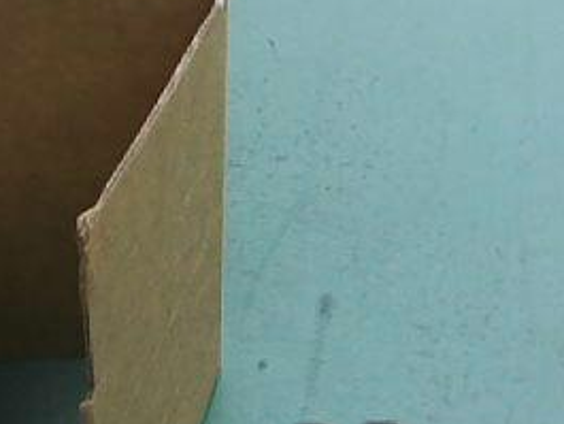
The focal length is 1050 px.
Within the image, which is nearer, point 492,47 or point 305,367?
point 305,367

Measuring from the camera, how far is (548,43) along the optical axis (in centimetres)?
52.0

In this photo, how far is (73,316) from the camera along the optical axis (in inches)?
14.89

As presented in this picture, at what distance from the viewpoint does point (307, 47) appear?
506 millimetres

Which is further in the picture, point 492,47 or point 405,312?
point 492,47

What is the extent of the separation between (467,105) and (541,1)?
0.09 m

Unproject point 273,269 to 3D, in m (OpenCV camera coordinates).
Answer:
(-0.003, 0.024, 0.436)

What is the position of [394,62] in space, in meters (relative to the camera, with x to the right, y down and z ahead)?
(0.054, -0.072, 0.505)

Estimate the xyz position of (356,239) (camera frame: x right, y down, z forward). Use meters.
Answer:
(0.032, 0.012, 0.448)

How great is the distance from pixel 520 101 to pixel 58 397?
252 mm

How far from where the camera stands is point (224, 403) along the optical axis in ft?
1.32

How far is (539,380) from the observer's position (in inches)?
16.42

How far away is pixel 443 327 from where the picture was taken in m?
0.43

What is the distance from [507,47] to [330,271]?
16.0cm

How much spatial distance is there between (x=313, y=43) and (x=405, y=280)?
0.444 ft

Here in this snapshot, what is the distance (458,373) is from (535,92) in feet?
0.52

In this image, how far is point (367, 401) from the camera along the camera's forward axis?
0.41 metres

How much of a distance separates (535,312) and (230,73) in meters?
0.18

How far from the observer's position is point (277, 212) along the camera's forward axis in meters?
0.45

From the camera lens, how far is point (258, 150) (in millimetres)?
470
